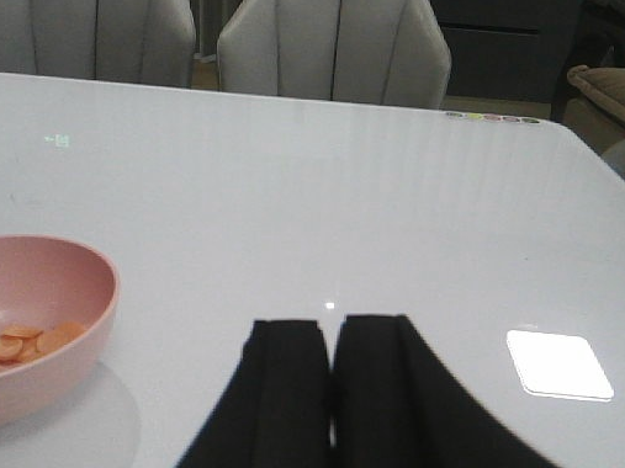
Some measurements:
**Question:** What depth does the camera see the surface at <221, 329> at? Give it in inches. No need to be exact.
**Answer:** Depth: 16 in.

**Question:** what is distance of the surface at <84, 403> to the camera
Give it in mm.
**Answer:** Its depth is about 347 mm.

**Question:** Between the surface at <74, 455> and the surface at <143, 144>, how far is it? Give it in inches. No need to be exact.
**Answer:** About 17 in, straight-line.

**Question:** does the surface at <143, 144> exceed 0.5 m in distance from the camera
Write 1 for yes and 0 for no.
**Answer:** 1

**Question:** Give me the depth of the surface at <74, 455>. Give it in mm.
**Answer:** Approximately 318 mm.

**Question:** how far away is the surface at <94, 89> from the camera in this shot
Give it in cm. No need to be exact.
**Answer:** It's about 85 cm away.

